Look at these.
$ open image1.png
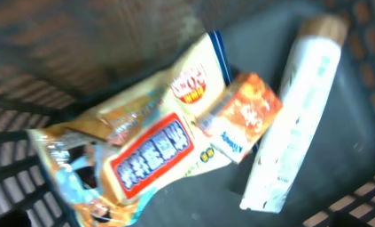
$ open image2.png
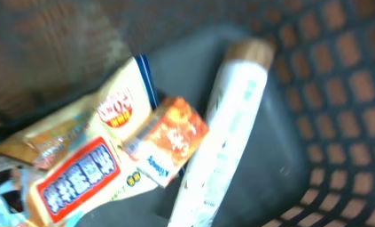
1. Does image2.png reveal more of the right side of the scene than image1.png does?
yes
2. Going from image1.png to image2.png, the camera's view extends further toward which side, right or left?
right
